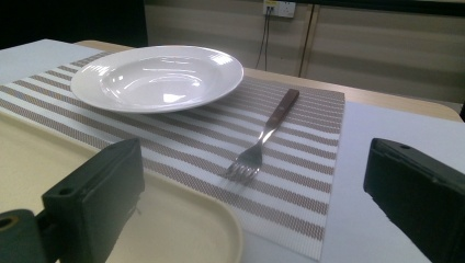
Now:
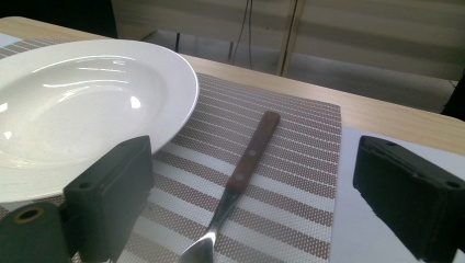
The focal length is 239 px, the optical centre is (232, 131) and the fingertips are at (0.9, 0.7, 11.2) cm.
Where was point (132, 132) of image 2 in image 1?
[196, 97]
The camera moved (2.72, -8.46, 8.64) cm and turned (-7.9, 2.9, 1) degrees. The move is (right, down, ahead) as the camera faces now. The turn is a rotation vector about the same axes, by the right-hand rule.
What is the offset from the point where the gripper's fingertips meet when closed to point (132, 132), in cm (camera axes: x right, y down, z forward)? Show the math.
In image 1: (196, 97)
Lens distortion: small
Without the rotation = (196, 97) rotated by (7.9, -2.9, -1) degrees = (181, 63)
Parallax in y = 63 − 132 = -69 px
Pixels from centre = 63 − 131 = -68 px
Depth = (focal length × move down − pixels from centre × move ahead) / parallax = (239 × (-8.46) − (-68) × 8.64) / (-69) = (-2021.94 − (-587.52)) / (-69) = -1434.42 / (-69) = 20.8 cm
Right of the camera = (x − centre x) × depth / focal length = (132 − 232) × 20.8 / 239 = -8.7 cm
Down from the camera = (y − centre y) × depth / focal length = (132 − 131) × 20.8 / 239 = 0.1 cm
Offset = (right, down, depth) − fingertips = (-8.7, 0.1, 20.8) − (0.9, 0.7, 11.2) = (-9.6, -0.6, 9.6) cm
Between the fingers? no
